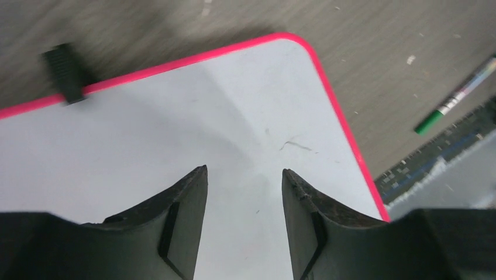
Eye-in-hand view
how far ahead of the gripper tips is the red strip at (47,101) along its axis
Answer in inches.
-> 1 inch.
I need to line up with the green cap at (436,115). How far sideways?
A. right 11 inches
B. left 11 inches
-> A
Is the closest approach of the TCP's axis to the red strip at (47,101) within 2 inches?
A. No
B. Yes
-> A
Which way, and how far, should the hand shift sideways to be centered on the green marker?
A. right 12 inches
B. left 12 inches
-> A
